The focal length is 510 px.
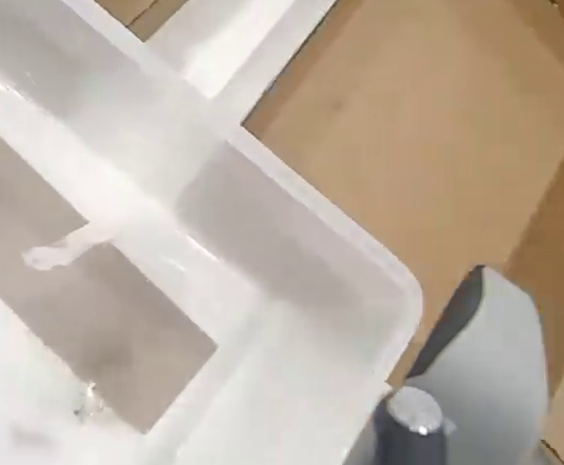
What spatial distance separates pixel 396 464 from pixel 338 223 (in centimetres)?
13.2

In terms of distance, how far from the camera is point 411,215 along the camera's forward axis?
13.65 inches

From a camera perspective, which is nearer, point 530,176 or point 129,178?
point 129,178

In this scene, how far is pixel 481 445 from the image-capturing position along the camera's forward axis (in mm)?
92

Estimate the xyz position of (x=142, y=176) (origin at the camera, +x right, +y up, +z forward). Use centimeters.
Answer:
(-6.9, 2.9, 25.4)

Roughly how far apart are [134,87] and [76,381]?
0.144 meters

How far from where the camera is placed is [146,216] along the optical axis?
0.868 ft

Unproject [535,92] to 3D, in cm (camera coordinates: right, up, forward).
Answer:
(17.6, 9.8, 41.5)

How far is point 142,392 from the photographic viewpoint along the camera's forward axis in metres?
0.249

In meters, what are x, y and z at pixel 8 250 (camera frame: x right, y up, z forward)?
(-0.131, -0.008, 0.227)

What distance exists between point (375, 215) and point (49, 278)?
0.649 feet

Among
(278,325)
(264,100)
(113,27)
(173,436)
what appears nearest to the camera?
(113,27)

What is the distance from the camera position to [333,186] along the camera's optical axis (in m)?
0.323

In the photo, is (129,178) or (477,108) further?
(477,108)

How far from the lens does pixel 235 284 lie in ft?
0.928

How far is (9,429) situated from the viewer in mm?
215

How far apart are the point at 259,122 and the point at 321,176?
0.161ft

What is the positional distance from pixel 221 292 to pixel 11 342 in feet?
0.376

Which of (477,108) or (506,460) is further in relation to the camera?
(477,108)

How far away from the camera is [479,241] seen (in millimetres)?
369

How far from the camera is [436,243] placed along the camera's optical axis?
35.2cm

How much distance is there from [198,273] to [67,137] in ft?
0.328

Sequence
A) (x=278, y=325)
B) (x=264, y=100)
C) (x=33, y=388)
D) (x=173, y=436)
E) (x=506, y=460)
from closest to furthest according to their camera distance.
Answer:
(x=506, y=460)
(x=33, y=388)
(x=173, y=436)
(x=278, y=325)
(x=264, y=100)
